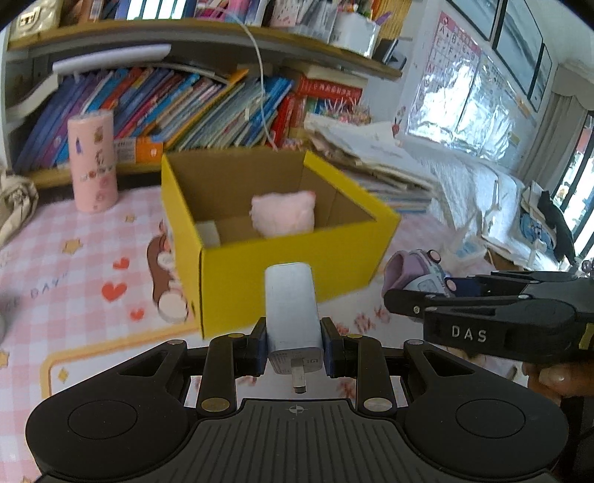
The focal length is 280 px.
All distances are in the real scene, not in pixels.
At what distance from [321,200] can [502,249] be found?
1.28 metres

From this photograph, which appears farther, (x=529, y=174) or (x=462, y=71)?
(x=529, y=174)

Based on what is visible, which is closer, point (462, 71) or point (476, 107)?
point (462, 71)

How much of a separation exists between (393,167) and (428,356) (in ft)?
1.65

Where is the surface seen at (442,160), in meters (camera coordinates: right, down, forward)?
(0.686, -0.457, 1.135)

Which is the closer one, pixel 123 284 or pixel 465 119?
pixel 123 284

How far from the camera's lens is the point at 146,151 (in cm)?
45.7

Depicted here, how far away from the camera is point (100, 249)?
32.0cm

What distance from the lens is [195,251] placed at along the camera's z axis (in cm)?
20.9

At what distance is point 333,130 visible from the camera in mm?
591

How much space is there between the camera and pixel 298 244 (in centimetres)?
24.7

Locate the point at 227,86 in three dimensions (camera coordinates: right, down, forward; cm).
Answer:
(-14.9, -36.1, 49.5)

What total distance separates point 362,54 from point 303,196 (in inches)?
17.11

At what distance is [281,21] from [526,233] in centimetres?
266.6

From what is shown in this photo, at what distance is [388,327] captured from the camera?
13.23 inches

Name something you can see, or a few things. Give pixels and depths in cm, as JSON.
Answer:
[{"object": "pink patterned cylinder", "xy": [93, 160], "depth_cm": 32.5}, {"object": "checked pink tablecloth", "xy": [74, 260], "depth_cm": 29.0}]

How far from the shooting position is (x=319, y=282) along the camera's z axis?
0.31 m

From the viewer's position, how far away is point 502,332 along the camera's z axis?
9.8 cm
